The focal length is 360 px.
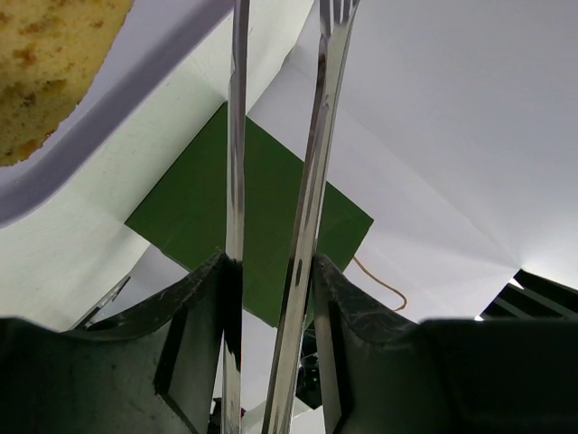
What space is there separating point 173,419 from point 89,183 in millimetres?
195

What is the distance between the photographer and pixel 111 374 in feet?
0.169

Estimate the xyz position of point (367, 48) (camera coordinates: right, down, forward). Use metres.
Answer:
(0.148, -0.299, 0.613)

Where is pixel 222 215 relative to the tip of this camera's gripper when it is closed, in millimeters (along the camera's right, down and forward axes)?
(-72, -23, 310)

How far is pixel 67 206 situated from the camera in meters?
0.220

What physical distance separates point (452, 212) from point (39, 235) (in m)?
1.086

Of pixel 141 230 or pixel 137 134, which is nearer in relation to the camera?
pixel 137 134

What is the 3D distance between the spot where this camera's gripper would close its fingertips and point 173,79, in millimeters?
156

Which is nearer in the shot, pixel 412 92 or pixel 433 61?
pixel 433 61

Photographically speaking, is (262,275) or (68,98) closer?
(68,98)

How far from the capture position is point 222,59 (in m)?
0.313

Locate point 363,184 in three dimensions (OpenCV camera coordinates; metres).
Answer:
(0.238, -0.104, 1.036)

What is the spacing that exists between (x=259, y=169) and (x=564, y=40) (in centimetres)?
34.9

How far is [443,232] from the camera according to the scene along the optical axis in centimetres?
107.9

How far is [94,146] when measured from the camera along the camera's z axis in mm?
154

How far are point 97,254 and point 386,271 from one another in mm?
871

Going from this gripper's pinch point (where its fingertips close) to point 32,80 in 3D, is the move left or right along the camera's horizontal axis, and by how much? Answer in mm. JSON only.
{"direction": "left", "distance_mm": 45}

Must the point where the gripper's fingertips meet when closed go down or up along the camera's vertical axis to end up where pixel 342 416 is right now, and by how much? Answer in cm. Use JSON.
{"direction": "down", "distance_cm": 2.5}

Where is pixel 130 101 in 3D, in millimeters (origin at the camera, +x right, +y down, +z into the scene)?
(-71, -55, 164)

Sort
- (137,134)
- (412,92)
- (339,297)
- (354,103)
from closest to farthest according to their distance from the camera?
(339,297), (137,134), (412,92), (354,103)

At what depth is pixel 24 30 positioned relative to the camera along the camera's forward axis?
0.061 meters

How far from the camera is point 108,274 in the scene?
1.997 ft

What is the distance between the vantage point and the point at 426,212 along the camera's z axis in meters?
1.065

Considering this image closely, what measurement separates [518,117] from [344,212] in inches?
10.92

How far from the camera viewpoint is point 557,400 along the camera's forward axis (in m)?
0.030

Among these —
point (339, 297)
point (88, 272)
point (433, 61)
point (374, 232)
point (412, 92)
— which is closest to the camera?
point (339, 297)

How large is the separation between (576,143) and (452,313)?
79.8 cm
